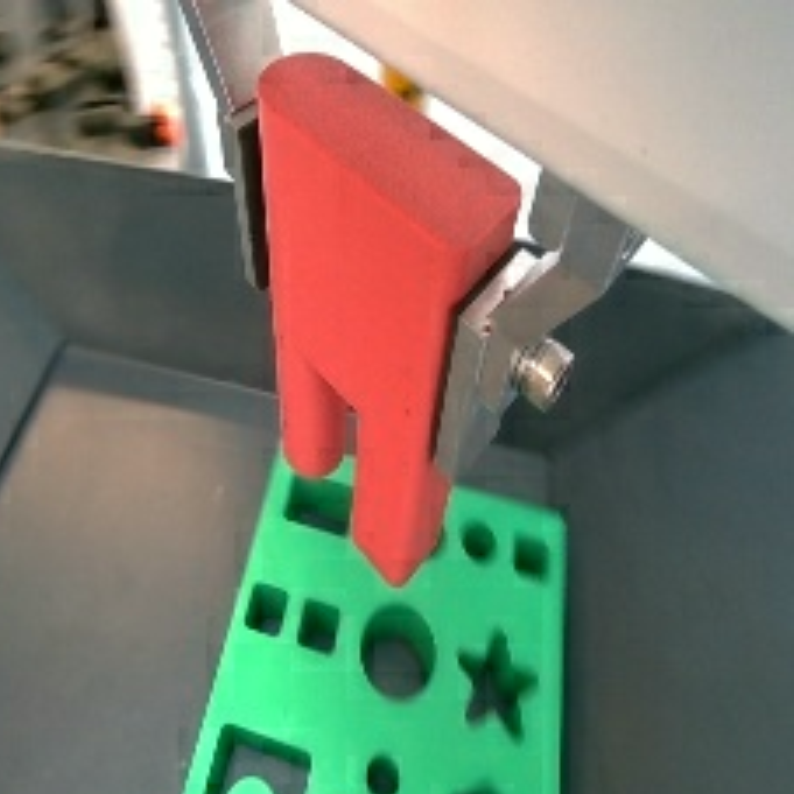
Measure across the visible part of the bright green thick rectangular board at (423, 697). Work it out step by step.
Real span ≈ 22.5 cm
Opposite edges: (225, 654), (556, 727)
Apparent span = √((556 − 225)² + (727 − 654)²) = 339 px
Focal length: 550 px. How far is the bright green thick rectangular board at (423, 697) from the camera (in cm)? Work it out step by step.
Distance = focal length × real span / apparent span = 550 × 22.5 / 339 = 36.5 cm
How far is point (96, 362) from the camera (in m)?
0.551
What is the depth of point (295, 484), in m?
0.445
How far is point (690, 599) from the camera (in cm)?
35.9
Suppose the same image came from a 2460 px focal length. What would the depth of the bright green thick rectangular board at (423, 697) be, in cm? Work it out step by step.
Distance = focal length × real span / apparent span = 2460 × 22.5 / 339 = 163.3 cm
